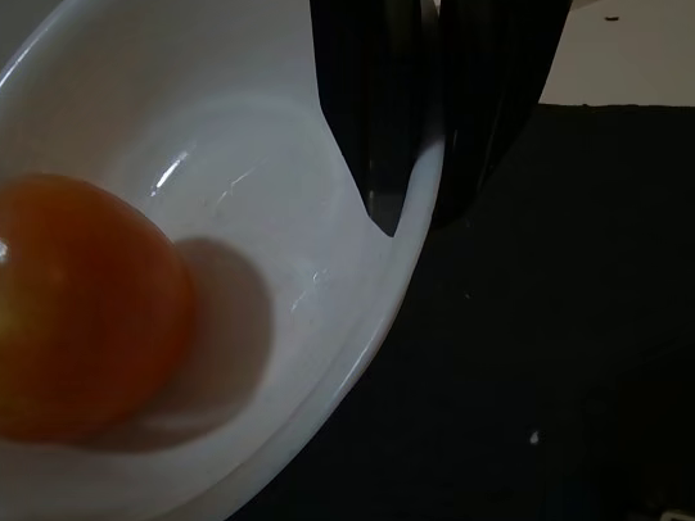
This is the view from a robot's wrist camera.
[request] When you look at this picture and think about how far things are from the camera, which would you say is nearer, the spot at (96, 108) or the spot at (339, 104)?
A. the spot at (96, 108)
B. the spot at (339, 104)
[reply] B
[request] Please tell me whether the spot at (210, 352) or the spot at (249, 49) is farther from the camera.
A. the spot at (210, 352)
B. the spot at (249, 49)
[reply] B
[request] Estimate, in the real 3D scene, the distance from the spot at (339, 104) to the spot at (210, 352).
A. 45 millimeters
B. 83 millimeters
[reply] B
